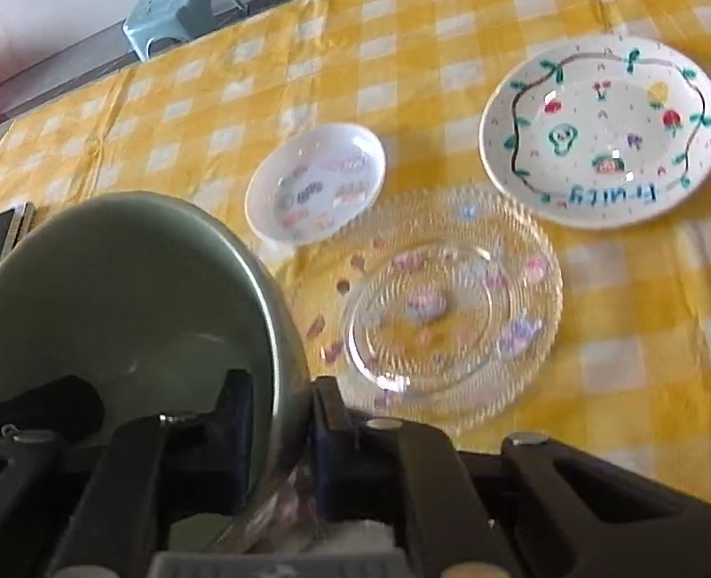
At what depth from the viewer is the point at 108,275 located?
0.509 feet

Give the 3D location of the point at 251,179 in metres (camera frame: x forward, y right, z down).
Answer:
(0.453, -0.072, -0.075)

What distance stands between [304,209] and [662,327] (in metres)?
0.226

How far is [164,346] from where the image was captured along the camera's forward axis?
166 millimetres

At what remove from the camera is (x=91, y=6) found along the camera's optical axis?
158.4 cm

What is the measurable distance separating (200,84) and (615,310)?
1.327 ft

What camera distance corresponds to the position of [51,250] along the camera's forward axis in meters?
0.149

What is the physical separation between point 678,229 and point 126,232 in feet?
0.889

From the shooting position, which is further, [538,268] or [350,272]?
[350,272]

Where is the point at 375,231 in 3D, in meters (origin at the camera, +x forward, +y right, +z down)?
(0.374, 0.011, -0.032)

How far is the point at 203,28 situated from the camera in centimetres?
126.1

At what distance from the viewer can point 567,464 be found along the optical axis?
8.7 cm

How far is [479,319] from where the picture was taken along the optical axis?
326 mm

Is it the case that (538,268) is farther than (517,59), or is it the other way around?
(517,59)

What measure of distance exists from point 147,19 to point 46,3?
56.2 centimetres

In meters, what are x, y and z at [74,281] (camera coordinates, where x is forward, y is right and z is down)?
(0.155, -0.070, -0.001)

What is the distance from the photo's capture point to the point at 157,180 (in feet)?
1.634

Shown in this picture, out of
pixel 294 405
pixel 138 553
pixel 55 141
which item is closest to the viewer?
pixel 138 553

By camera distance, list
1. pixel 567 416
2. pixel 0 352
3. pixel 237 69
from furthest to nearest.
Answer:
pixel 237 69 → pixel 567 416 → pixel 0 352

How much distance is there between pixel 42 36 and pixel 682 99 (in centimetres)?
181.5

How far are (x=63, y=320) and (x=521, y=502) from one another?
0.124 meters

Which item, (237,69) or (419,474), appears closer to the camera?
(419,474)

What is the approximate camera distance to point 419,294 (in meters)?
0.346
